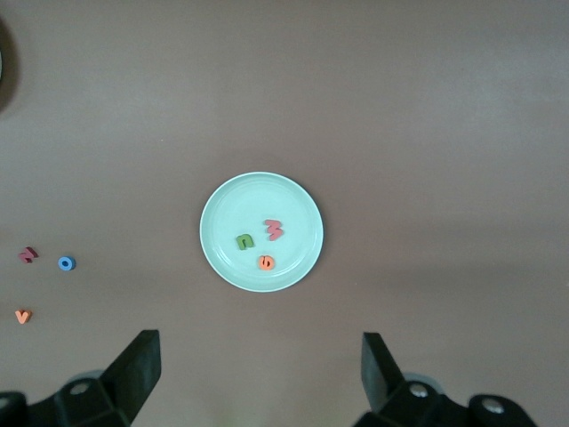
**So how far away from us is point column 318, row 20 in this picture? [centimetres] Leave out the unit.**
51.0

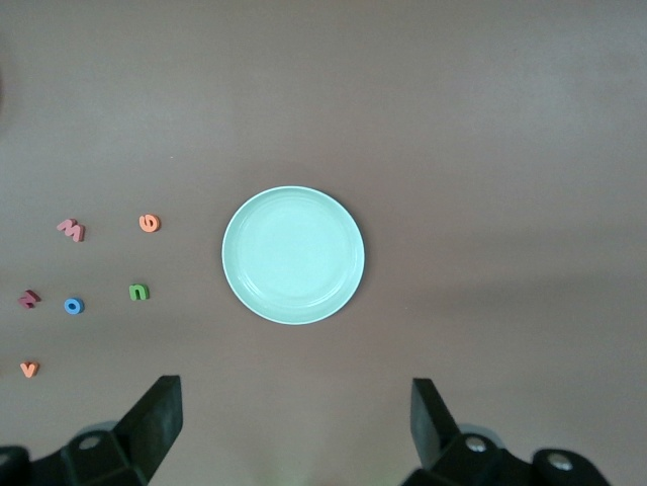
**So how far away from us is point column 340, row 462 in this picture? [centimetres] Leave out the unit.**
63.5

